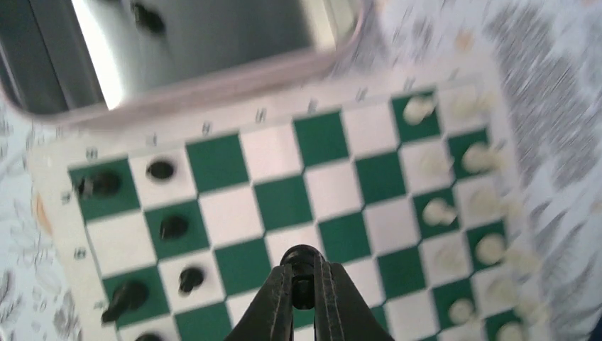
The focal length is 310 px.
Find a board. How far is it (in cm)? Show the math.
Location: (299, 160)
Endpoints: (68, 279), (520, 194)
Apparent size = √((520 − 68)² + (279 − 194)²) = 460 px
Physical size ≈ 33.3 cm
Depth = focal length × physical size / apparent size = 310 × 33.3 / 460 = 22.4 cm
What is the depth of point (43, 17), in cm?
18.5
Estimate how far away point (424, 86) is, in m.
0.225
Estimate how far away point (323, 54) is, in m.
0.178
